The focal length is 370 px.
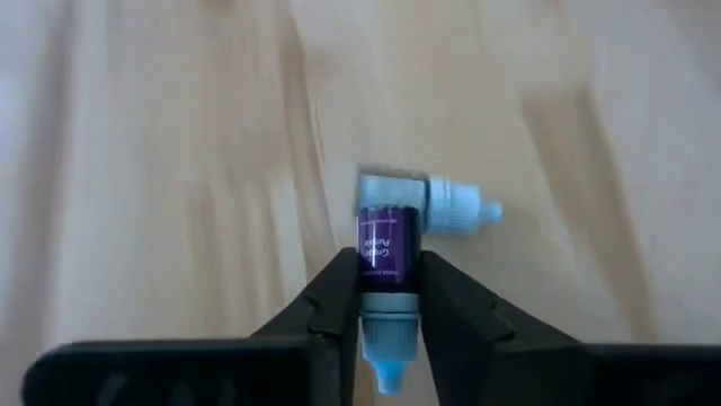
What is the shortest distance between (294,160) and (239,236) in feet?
0.116

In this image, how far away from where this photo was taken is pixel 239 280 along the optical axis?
12.6 centimetres

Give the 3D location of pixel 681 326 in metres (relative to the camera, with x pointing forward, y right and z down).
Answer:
(0.121, 0.107, 0.040)

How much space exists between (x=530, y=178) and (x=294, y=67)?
107 mm

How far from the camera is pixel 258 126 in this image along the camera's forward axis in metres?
0.147

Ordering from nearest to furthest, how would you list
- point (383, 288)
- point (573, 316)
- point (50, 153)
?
point (383, 288)
point (573, 316)
point (50, 153)

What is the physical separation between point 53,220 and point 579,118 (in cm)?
20.8

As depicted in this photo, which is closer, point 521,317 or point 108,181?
point 521,317

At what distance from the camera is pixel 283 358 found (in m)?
0.036

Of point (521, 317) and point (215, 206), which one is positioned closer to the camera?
point (521, 317)

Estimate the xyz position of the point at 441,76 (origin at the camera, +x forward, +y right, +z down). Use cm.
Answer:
(15.6, 3.3, -5.5)

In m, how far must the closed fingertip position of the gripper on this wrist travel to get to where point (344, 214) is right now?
0.034

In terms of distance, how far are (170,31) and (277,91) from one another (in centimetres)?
6.2

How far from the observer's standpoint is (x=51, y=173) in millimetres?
140

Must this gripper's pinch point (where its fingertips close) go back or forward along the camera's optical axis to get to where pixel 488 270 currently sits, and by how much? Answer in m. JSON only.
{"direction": "forward", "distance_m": 0.018}

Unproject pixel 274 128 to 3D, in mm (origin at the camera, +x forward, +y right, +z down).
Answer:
(147, -36, -31)

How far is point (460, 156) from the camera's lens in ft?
0.468

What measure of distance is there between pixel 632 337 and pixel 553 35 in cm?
12.8

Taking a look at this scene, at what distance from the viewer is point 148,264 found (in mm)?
128

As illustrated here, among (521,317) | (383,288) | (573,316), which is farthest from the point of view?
(573,316)

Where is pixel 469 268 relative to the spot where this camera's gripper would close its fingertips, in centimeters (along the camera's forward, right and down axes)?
(1.8, 2.7, 0.3)

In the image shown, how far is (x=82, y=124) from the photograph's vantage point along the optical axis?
148mm

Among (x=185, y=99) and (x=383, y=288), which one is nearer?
(x=383, y=288)

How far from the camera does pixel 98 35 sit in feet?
0.537

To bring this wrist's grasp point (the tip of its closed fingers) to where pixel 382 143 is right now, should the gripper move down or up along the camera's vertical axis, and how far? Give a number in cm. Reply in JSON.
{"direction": "up", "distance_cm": 4.4}

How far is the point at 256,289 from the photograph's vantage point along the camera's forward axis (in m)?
0.125
